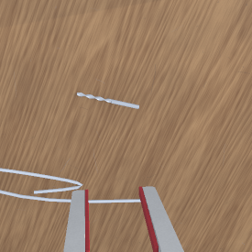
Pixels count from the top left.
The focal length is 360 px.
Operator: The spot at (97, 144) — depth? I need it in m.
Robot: Roughly 0.348 m
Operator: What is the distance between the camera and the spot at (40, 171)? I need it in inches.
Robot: Roughly 13.9 in
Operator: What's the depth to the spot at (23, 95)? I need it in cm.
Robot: Roughly 31.9 cm
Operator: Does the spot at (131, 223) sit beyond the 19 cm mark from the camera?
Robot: Yes
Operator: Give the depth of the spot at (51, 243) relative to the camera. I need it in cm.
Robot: Roughly 38.8 cm
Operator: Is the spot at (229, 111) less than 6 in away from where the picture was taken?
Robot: No
